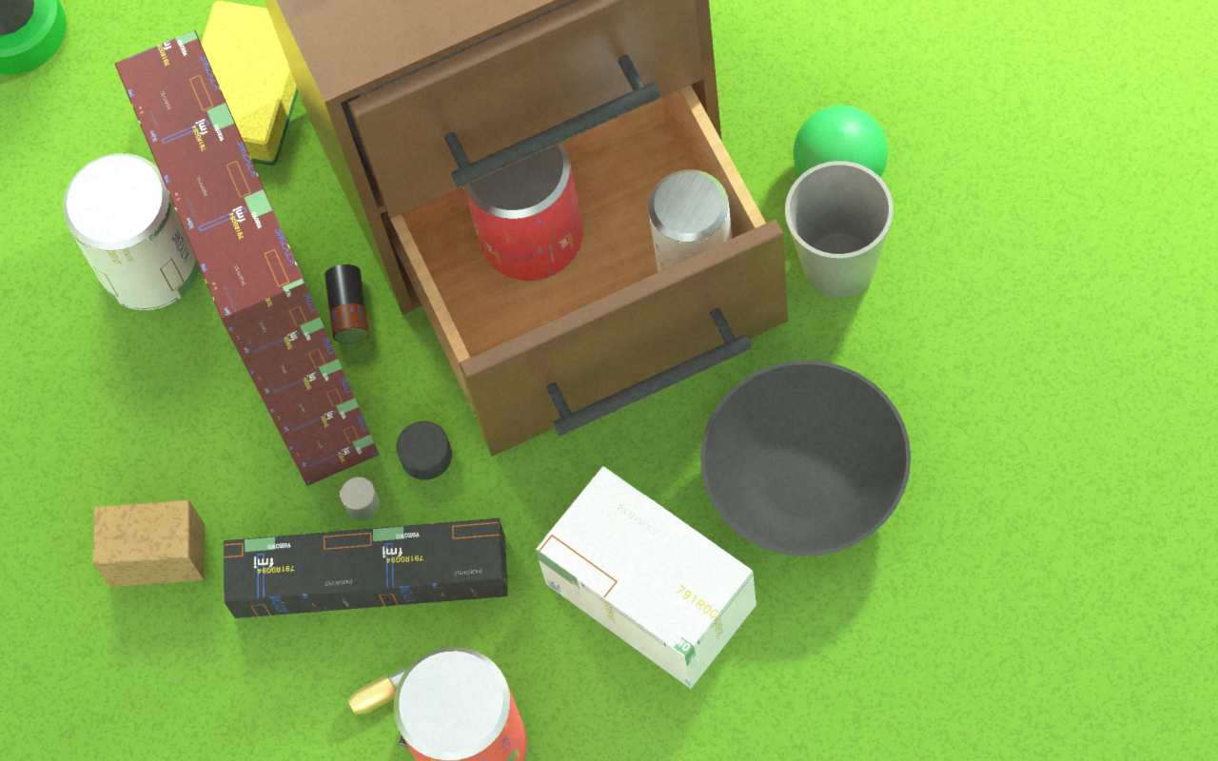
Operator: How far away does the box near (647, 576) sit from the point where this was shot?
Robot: That's 1.83 m.
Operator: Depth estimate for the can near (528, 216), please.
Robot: 1.89 m or so.
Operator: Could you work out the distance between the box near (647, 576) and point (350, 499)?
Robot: Roughly 0.23 m.
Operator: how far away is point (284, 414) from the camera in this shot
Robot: Maybe 1.84 m.
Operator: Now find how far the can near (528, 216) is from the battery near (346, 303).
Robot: About 0.17 m.
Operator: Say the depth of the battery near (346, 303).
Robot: Maybe 1.98 m.
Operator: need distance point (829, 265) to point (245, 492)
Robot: Roughly 0.43 m in a straight line.
